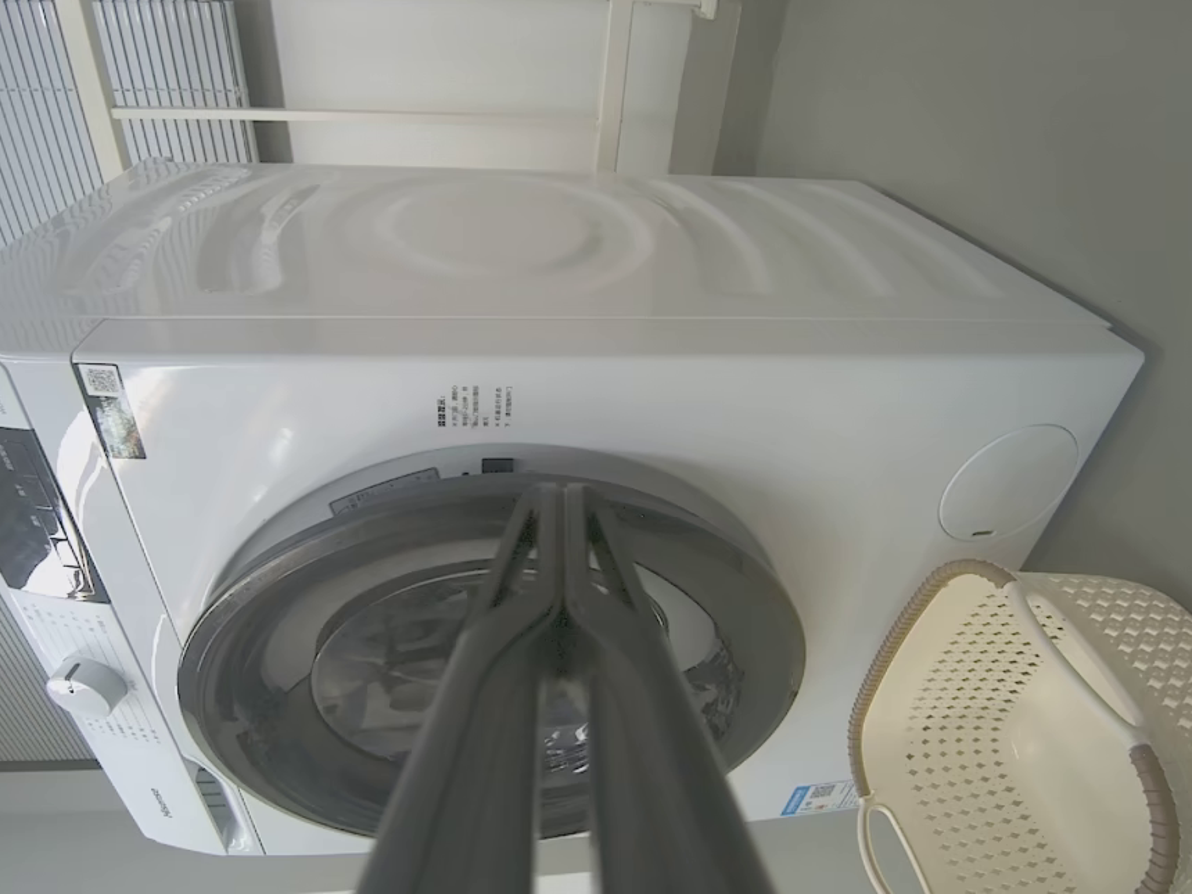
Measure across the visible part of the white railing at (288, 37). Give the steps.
True size ≈ 83.7 cm
Edges: (63, 37), (629, 37)
Apparent size = 629 − 63 = 566 px
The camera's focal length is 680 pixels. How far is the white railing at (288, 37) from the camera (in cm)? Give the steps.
Depth = focal length × true size / apparent size = 680 × 83.7 / 566 = 100.6 cm
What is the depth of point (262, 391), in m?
0.414
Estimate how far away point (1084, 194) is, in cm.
52.9
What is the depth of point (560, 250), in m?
0.573
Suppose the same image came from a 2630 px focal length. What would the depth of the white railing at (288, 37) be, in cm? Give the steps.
Depth = focal length × true size / apparent size = 2630 × 83.7 / 566 = 388.9 cm
